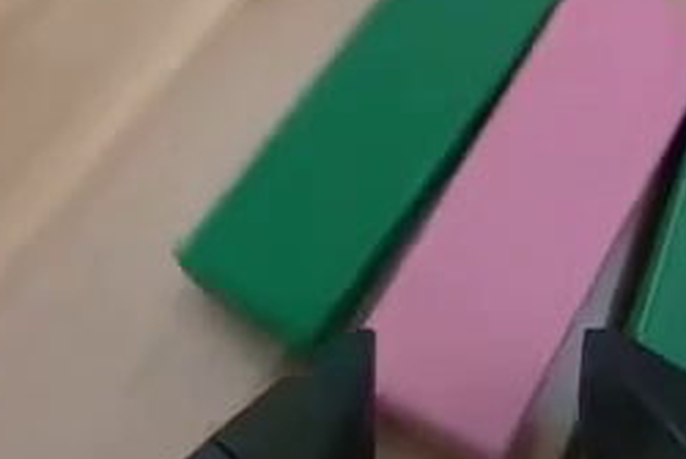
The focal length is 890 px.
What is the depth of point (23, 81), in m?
0.153
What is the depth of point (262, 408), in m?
0.083
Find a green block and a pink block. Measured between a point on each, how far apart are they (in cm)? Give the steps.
Green block: pixel (305, 226), depth ≈ 12.8 cm
Pink block: pixel (470, 320), depth ≈ 12.4 cm
Gap in the image plane ≈ 2.7 cm
Depth gap = 12.8 - 12.4 = 0.4 cm
Distance = sqrt(gap in the image plane^2 + depth gap^2) = sqrt(2.7^2 + 0.4^2) = 2.7 cm
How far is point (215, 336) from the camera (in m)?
0.138
